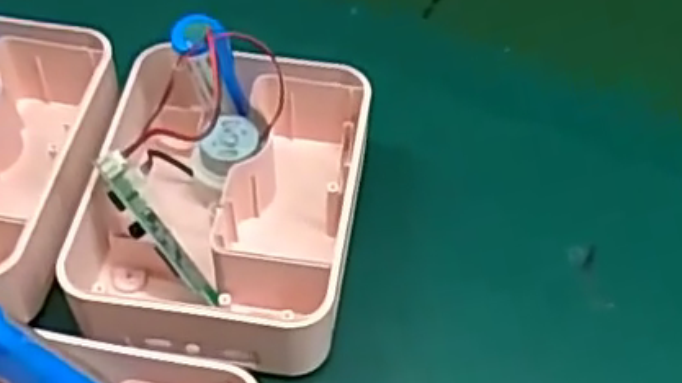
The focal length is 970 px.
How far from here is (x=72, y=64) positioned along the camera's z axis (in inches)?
16.25

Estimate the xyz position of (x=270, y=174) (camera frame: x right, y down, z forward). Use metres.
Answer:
(-0.030, -0.007, 0.410)

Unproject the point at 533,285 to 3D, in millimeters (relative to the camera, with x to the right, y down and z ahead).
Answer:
(79, 38, 392)

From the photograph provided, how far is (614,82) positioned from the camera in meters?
0.48

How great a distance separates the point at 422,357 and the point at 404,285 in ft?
0.10

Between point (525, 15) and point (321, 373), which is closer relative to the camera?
point (321, 373)

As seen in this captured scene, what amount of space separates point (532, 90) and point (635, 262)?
10.4cm

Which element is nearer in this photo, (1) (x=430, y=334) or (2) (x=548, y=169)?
(1) (x=430, y=334)

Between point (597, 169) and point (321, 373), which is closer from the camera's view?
point (321, 373)

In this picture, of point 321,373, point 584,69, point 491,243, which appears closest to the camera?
point 321,373

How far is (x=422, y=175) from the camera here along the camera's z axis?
42.4cm

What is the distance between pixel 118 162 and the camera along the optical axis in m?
0.35

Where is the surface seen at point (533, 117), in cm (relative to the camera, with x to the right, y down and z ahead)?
(9.1, -3.5, 45.5)

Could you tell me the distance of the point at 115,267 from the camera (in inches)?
15.08

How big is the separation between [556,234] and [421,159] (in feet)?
0.22

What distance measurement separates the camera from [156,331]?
358 mm

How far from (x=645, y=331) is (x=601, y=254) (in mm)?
39

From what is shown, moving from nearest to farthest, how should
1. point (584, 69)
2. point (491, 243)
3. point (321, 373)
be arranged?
point (321, 373), point (491, 243), point (584, 69)

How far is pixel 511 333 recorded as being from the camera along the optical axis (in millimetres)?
378

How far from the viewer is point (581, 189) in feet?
1.40

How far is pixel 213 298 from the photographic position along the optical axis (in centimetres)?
36.8

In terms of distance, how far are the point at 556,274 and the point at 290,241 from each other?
11.1 centimetres

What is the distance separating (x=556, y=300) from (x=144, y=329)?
16.2 cm
